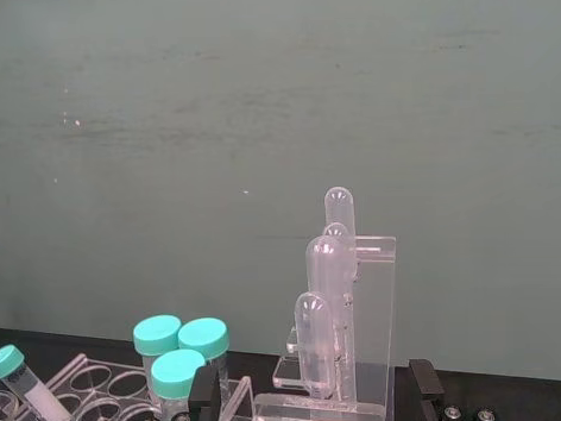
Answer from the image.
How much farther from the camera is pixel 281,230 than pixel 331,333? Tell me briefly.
The front-to-back separation from pixel 331,333 back to pixel 281,230 is 67.8 cm.
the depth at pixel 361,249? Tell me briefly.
Pixel 361,249 sits 27.8 cm from the camera.
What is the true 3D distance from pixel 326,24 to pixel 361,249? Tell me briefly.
Taking depth into account, pixel 326,24 and pixel 361,249 are 51.1 cm apart.
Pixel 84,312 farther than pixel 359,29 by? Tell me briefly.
Relative to the camera, pixel 84,312 is deeper than pixel 359,29 by 36.3 cm.
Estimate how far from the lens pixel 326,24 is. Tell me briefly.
In this image, the depth of pixel 326,24 is roughly 69.2 cm.
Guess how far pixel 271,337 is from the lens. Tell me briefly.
In camera coordinates, pixel 271,337 has a depth of 93.7 cm.
